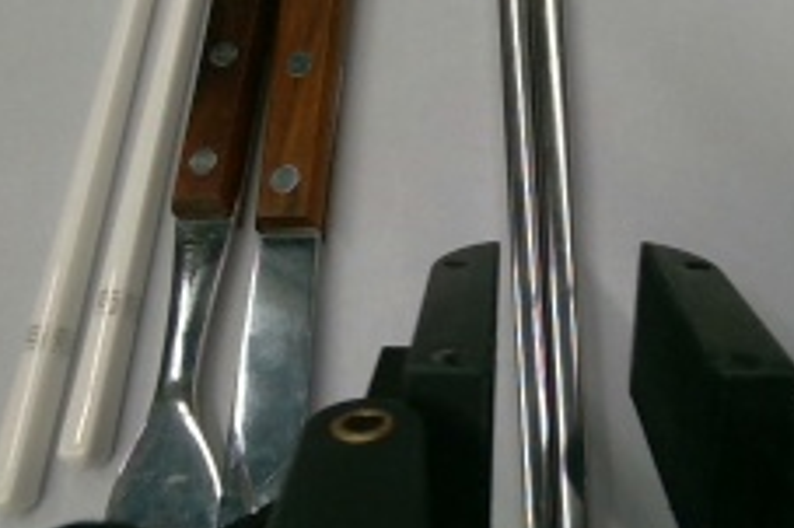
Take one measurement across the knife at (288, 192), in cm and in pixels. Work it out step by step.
Physical size ≈ 1.3 cm
Edge pixels: (261, 189), (327, 197)
Size in pixels = √((327 − 261)² + (197 − 189)²) = 66 px
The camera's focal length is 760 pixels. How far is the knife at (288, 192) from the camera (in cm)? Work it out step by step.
Distance = focal length × physical size ÷ size in pixels = 760 × 1.3 ÷ 66 = 15.0 cm
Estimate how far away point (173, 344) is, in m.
0.145
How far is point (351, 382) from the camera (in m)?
0.141
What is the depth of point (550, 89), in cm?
15.7
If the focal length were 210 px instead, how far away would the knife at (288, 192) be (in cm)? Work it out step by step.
Distance = focal length × physical size ÷ size in pixels = 210 × 1.3 ÷ 66 = 4.1 cm
